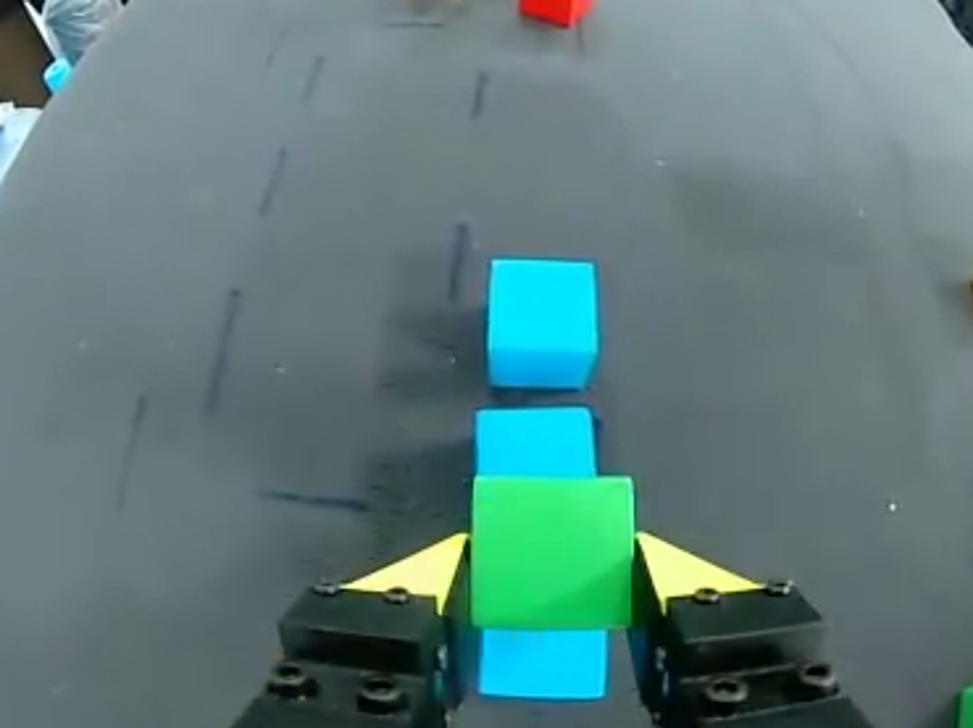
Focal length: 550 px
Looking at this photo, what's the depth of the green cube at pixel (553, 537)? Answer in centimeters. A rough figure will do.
10 cm
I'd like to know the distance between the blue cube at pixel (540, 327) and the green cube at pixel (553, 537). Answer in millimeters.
70 mm
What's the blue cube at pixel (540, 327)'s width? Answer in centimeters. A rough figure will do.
3 cm
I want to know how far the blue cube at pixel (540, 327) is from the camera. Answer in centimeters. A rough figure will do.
15 cm
